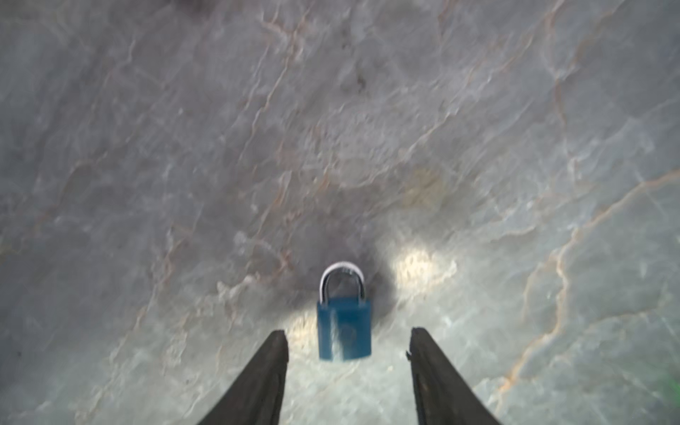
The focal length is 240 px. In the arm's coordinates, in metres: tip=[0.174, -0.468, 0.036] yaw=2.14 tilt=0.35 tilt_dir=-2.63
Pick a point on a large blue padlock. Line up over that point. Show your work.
Large blue padlock: at (343, 315)
Spot straight below the gripper: (341, 328)
Offset right in the picture ≈ 0.001 m
Offset up in the picture ≈ 0.007 m
Picture right, in the arm's axes = (cos(yaw), sin(yaw)) = (cos(2.14), sin(2.14)) = (-0.539, 0.842)
Picture up, in the arm's axes = (-sin(yaw), cos(yaw)) = (-0.842, -0.539)
Move = offset right * picture right + offset up * picture up = 0.001 * (-0.539, 0.842) + 0.007 * (-0.842, -0.539) = (-0.006, -0.003) m
Goal = tip + move = (0.174, -0.468) + (-0.006, -0.003) = (0.168, -0.471) m
Length of the move = sqrt((-0.006)^2 + (-0.003)^2) = 0.007 m
Lined up to begin with (within 0.02 m)? 0.007 < 0.02, so yes
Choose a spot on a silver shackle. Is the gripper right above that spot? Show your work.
Silver shackle: at (345, 267)
Spot straight below the gripper: (341, 328)
Offset right in the picture ≈ 0.002 m
Offset up in the picture ≈ 0.024 m
Picture right, in the arm's axes = (cos(yaw), sin(yaw)) = (cos(2.14), sin(2.14)) = (-0.539, 0.842)
Picture up, in the arm's axes = (-sin(yaw), cos(yaw)) = (-0.842, -0.539)
Move = offset right * picture right + offset up * picture up = 0.002 * (-0.539, 0.842) + 0.024 * (-0.842, -0.539) = (-0.021, -0.011) m
Goal = tip + move = (0.174, -0.468) + (-0.021, -0.011) = (0.153, -0.479) m
Length of the move = sqrt((-0.021)^2 + (-0.011)^2) = 0.024 m
Lined up (within 0.02 m)? 0.024 >= 0.02, so no
